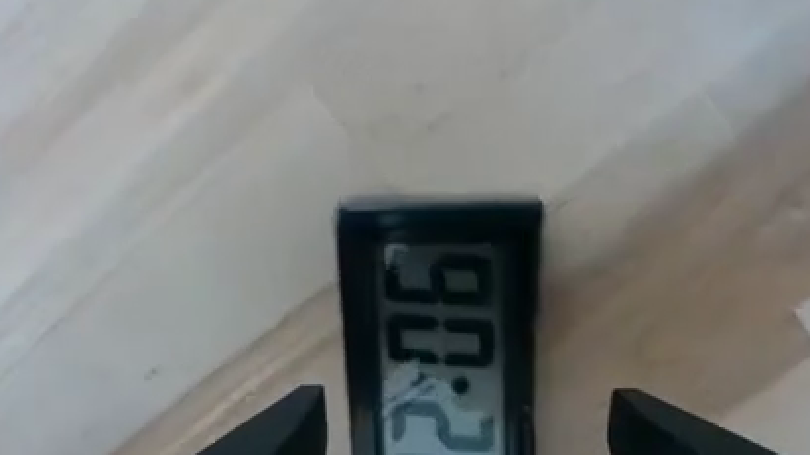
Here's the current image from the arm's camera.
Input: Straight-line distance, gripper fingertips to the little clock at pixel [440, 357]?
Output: 18 millimeters.
